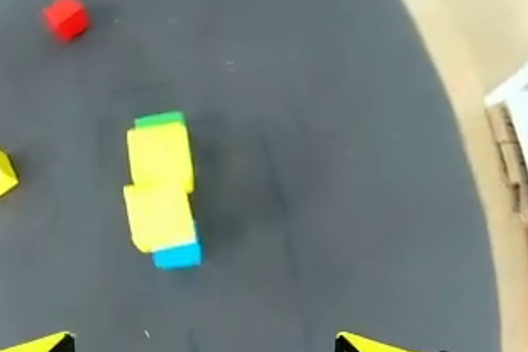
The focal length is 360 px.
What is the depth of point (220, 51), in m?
0.30
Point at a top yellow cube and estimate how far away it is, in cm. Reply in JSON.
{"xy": [159, 153], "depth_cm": 18.2}
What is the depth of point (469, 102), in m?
1.15
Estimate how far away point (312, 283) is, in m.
0.26
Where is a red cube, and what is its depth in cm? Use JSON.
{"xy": [65, 17], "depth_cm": 26.7}
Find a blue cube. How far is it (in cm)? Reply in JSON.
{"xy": [178, 258], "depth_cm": 24.0}
